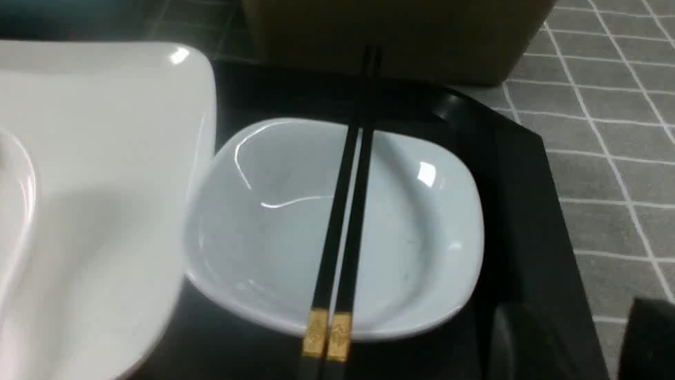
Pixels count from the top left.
Between the point at (162, 62) and the point at (285, 135), the greater distance from the camera belongs to the point at (162, 62).
Between the point at (184, 83) and the point at (649, 271), the greater distance from the camera belongs to the point at (184, 83).
Between the plate at (108, 152) and the point at (19, 263), the greater distance from the camera belongs to the plate at (108, 152).
The camera is separated from the point at (368, 253) by 295 mm.
From the lens, the point at (417, 352) is about 260 mm away.
